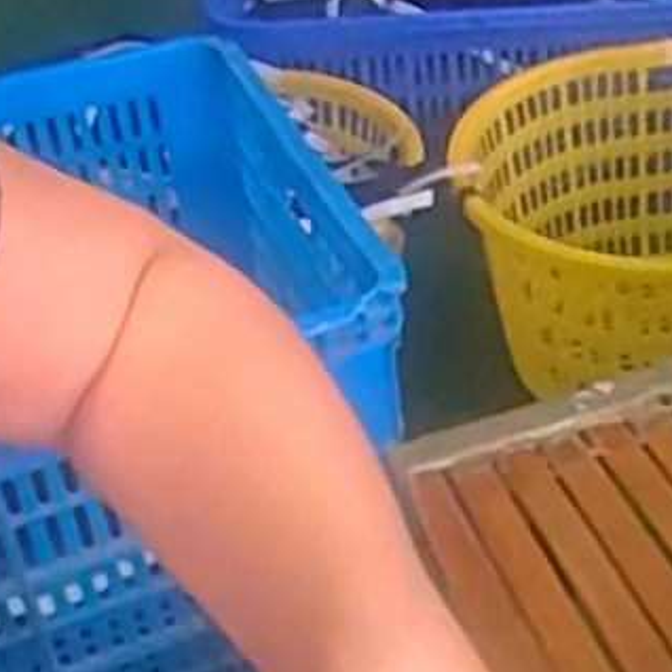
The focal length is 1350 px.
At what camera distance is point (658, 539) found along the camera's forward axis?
750 millimetres

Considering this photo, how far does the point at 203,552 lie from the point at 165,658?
56.6 centimetres

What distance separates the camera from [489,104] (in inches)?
64.30

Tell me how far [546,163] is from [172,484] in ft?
4.553

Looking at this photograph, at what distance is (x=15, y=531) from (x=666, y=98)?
1.110 meters

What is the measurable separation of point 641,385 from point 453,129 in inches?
32.90

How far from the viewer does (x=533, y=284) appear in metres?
1.453

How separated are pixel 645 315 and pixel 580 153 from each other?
278 mm

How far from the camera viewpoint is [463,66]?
167.7cm

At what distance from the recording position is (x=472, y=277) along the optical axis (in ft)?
4.839

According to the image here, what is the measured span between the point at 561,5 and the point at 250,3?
429mm

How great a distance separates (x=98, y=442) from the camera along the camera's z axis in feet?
1.150

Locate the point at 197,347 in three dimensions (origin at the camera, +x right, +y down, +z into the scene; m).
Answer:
(-0.036, 0.003, 0.360)

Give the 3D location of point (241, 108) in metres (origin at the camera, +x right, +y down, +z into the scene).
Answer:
(-0.069, -0.169, 1.009)

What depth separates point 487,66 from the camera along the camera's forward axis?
1.683m

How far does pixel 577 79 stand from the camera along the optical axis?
1.612 m

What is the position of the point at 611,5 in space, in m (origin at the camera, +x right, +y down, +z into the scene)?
(0.367, -0.440, 1.758)

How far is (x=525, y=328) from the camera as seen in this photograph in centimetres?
147.9
